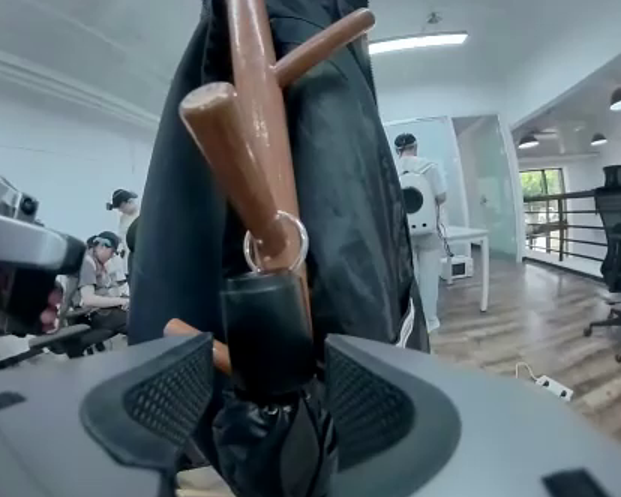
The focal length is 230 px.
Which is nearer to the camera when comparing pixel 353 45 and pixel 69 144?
pixel 353 45

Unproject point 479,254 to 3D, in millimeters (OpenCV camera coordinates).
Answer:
(2935, 149, 3615)

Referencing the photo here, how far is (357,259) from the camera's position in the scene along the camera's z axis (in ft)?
0.484

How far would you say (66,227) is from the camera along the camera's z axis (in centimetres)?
160.6

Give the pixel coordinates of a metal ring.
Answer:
(278, 242)

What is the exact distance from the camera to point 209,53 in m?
0.137

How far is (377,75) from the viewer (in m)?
3.106

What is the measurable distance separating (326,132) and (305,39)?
0.108m

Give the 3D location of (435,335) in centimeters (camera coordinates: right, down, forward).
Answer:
(107.1, 73.9, 181.9)

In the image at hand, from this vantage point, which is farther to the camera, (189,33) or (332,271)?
(189,33)

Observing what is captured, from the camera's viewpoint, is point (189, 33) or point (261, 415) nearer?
point (261, 415)

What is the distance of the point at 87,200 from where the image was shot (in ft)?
6.069

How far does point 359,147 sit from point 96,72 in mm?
3445

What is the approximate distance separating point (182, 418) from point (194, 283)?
0.155 meters

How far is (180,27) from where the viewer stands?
175.0 cm

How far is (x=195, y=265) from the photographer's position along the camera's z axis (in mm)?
202

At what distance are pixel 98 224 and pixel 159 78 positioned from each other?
2.180 metres

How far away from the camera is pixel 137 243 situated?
0.195m
